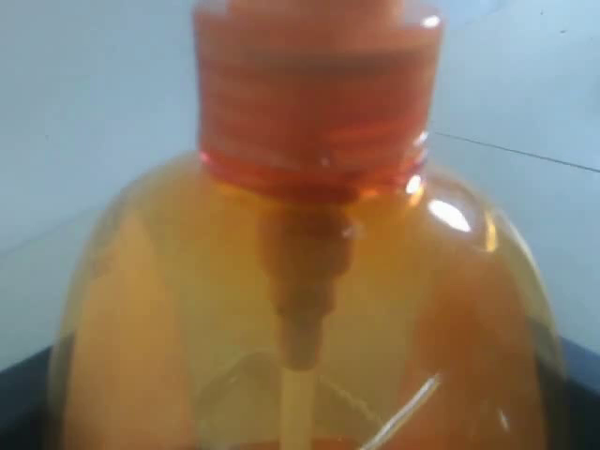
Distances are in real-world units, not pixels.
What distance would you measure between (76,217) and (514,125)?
55.2 cm

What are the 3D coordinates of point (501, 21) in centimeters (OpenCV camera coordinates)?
(46.4, -41.9, 106.6)

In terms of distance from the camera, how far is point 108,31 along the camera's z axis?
0.479m

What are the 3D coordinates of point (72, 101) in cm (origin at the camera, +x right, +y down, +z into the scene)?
(-23.1, -10.5, 47.6)

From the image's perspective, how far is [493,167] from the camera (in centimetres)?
52.8

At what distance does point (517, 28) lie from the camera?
0.997 metres

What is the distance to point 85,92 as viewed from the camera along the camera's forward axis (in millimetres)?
483

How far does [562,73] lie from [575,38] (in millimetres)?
205

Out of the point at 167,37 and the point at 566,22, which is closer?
the point at 167,37

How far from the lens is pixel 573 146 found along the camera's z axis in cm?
54.7

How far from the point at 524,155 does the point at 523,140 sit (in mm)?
41

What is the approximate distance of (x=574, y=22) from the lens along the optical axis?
98.3 centimetres

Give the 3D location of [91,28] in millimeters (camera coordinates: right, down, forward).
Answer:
(-206, -175, 465)

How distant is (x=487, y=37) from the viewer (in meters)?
0.968

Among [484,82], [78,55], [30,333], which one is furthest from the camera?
[484,82]

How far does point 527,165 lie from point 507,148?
1.73 inches

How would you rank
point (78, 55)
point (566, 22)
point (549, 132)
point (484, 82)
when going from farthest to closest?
point (566, 22)
point (484, 82)
point (549, 132)
point (78, 55)

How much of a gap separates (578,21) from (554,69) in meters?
0.337

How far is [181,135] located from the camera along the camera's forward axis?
0.592 metres

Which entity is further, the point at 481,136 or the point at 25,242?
the point at 481,136

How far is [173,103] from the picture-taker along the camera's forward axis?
0.568 metres

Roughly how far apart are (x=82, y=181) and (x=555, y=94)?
65.2 cm
